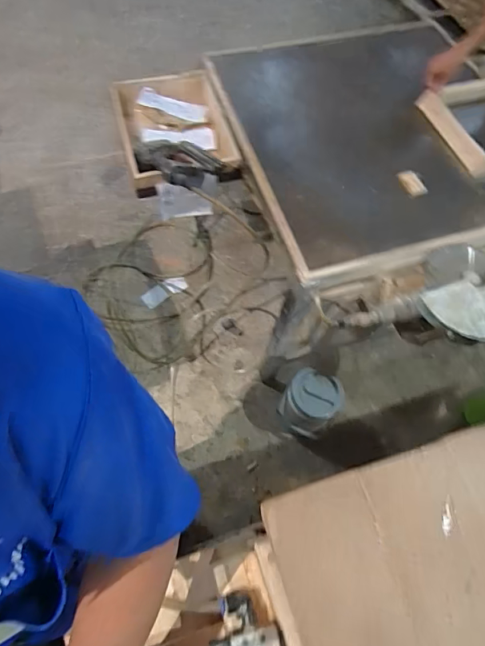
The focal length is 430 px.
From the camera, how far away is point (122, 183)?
75.76 inches

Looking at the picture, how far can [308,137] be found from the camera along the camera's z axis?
4.012ft

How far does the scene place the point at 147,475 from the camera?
0.285m

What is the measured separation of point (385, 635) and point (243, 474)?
0.997 m

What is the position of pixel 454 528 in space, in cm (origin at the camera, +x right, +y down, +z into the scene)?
(23.1, 22.2, 50.0)

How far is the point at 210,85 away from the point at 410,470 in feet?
3.943

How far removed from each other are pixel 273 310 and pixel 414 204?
760 mm

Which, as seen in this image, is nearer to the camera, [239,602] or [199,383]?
[239,602]

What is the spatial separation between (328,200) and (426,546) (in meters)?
0.804

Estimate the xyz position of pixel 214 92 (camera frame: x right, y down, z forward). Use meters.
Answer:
(-0.087, -0.704, 1.247)

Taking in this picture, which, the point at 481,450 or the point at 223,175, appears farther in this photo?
the point at 223,175

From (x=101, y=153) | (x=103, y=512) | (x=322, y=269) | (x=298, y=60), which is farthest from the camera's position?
(x=101, y=153)

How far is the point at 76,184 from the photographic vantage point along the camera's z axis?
197.4cm

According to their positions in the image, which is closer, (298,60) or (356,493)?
(356,493)

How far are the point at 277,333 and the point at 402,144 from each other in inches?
24.80

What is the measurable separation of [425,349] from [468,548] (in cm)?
123.9

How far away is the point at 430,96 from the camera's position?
3.910 ft

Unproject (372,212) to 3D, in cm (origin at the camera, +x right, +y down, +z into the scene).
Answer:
(31.7, -27.5, 105.3)

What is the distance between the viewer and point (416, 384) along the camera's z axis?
5.156 ft

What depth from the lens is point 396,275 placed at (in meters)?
1.048

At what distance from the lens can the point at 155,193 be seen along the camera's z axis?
115.2cm

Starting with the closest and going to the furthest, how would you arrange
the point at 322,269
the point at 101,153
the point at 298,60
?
the point at 322,269
the point at 298,60
the point at 101,153

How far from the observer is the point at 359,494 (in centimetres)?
50.0
